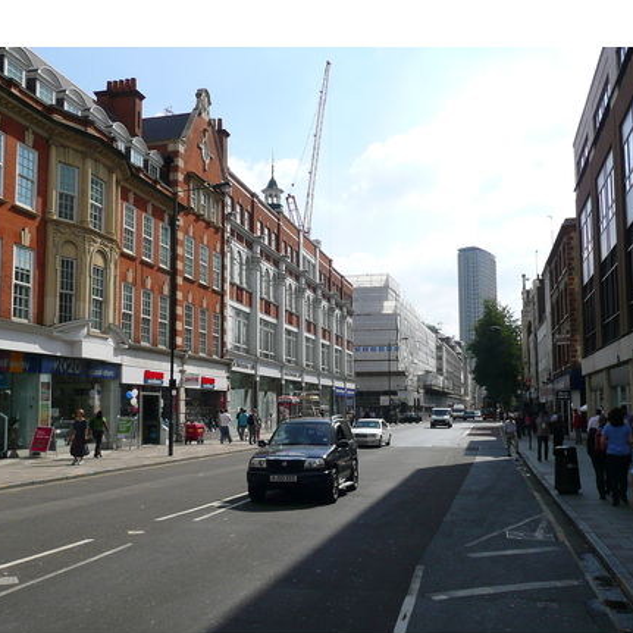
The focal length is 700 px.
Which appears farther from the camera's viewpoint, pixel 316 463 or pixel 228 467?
pixel 228 467

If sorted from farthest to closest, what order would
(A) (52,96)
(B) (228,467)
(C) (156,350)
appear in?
1. (C) (156,350)
2. (A) (52,96)
3. (B) (228,467)

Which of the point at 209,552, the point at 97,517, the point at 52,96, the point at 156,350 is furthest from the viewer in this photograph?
the point at 156,350

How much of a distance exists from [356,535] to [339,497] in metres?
4.56

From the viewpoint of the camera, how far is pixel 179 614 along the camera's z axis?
247 inches

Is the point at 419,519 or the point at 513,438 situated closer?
the point at 419,519

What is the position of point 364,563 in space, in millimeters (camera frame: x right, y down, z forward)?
(595, 3031, 8506)

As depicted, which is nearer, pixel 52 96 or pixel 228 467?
pixel 228 467

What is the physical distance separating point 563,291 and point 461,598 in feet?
128

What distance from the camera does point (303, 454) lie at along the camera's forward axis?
534 inches

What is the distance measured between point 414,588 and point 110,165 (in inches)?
1028

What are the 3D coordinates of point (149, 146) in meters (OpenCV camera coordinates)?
(-9.02, -9.17, 38.40)

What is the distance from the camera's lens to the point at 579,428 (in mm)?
33158

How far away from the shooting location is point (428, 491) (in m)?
16.5

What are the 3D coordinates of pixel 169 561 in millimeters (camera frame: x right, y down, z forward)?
(-1799, 3006, 8536)

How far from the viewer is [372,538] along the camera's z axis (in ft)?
33.5

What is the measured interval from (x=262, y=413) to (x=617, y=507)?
3931cm

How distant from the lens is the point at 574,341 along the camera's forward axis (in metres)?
39.6

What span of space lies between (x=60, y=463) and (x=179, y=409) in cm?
1362

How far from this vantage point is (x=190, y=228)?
3879 centimetres

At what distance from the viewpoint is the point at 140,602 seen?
6666mm

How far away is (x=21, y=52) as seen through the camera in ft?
86.9

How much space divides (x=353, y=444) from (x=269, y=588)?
9307 mm
